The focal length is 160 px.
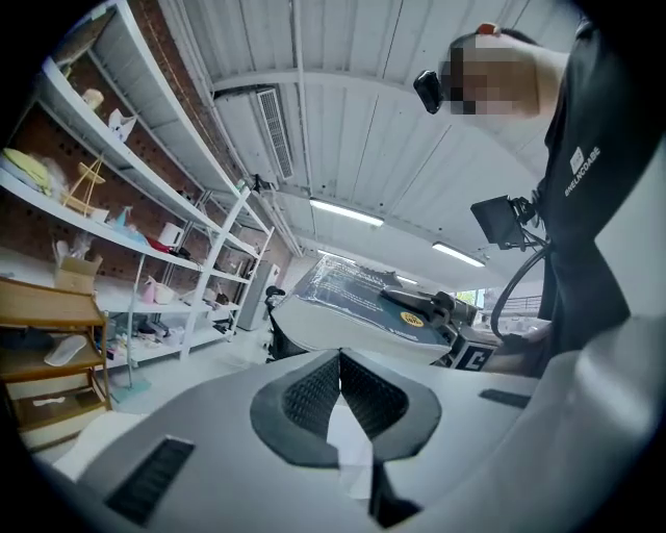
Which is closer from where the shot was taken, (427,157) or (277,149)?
(427,157)

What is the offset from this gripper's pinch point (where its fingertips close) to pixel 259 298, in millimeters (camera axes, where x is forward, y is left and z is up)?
(2880, 1572, -484)

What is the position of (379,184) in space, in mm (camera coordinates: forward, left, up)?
(2071, -622, 1270)

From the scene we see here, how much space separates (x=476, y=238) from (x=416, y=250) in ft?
4.459

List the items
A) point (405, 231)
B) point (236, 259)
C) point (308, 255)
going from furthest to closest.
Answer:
point (308, 255), point (405, 231), point (236, 259)

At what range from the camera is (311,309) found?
14.8 centimetres

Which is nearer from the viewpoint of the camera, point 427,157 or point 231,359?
point 427,157

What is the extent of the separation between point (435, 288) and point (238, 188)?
19.151ft

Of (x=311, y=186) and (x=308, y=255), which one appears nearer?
(x=311, y=186)

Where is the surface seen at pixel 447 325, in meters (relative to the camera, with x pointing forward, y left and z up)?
(0.192, -0.160, -0.077)

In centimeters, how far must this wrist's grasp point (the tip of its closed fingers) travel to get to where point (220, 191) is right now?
209.9

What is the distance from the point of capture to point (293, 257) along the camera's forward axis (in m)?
5.517

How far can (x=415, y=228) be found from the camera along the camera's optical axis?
265.4cm

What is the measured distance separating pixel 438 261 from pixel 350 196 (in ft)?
9.098

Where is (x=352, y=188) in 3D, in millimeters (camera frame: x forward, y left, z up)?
(2350, -254, 1339)

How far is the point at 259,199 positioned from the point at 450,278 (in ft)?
17.657

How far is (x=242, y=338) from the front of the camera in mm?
2401

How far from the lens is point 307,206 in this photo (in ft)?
10.593

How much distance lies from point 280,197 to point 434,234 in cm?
325.1

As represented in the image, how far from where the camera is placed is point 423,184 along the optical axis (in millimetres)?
1781

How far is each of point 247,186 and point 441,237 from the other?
10.742ft

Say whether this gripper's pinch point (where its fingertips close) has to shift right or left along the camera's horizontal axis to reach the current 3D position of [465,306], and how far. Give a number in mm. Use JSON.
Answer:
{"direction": "right", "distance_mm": 198}

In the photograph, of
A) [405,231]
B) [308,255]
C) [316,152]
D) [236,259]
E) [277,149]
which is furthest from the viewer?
[308,255]

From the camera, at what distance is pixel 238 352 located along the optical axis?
189.2cm

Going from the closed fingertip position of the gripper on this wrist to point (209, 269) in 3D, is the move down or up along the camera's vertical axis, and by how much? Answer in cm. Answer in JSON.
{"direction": "up", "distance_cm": 8.2}

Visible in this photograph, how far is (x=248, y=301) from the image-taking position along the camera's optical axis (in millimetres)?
2942

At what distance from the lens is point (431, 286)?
16.147 ft
